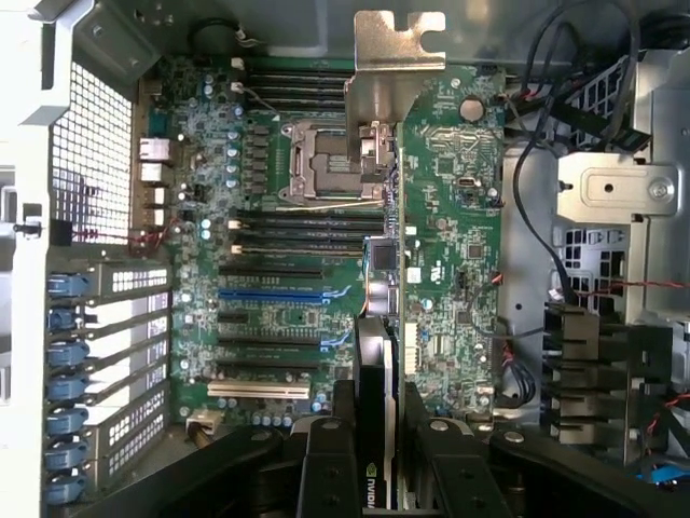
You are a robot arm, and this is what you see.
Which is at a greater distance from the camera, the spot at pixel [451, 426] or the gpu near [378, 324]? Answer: the gpu near [378, 324]
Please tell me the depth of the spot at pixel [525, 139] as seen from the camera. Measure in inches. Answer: Looks like 15 in.
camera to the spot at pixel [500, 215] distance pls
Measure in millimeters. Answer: 371 mm, roughly.
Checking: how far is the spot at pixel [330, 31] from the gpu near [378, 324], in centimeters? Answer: ~27 cm
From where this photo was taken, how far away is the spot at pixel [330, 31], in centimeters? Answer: Around 33 cm.
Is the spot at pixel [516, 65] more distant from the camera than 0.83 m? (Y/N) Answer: N
